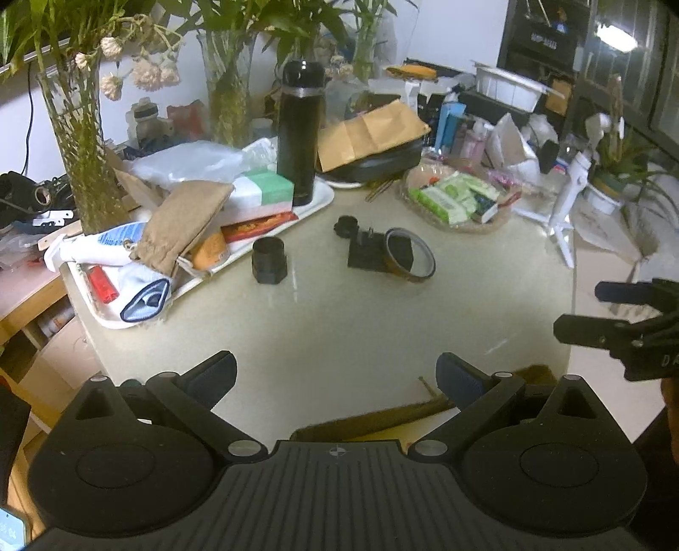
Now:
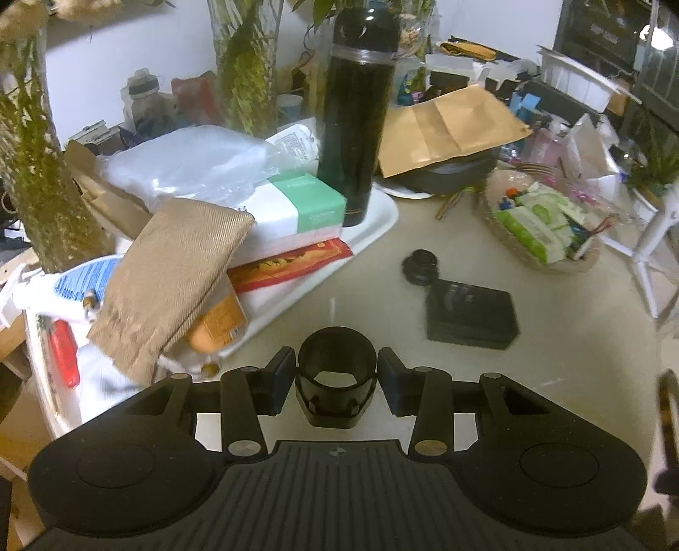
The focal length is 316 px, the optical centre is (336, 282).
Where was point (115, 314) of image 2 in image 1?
[150, 240]
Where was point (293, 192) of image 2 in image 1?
[259, 180]
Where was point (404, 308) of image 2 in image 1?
[333, 251]
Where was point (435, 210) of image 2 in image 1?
[366, 195]
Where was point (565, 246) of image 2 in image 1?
[469, 211]
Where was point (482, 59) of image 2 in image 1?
[421, 78]
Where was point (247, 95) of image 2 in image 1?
[229, 119]
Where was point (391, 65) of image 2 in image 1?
[320, 95]
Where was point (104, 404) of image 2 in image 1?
[139, 288]
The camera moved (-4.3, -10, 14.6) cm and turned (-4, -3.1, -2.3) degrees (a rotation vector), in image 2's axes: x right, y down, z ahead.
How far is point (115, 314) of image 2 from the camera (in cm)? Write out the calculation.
In image 1: (150, 240)
Lens distortion: too large to triangulate
Depth by eye ≈ 17.4 cm
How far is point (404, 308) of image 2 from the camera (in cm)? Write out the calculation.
In image 1: (333, 251)
Lens distortion: small
With the camera's turn undone = (333, 251) rotated by (4, 3.1, 2.3) degrees = (352, 229)
Disparity in y = 229 - 308 = -79 px
Pixels from centre = 229 - 282 = -53 px
Depth = (focal length * move down - pixels from centre * move ahead) / disparity = (316 * (-10) - (-53) * 14.6) / (-79) = (-3160 - (-773.8)) / (-79) = -2386.2 / (-79) = 30.2 cm
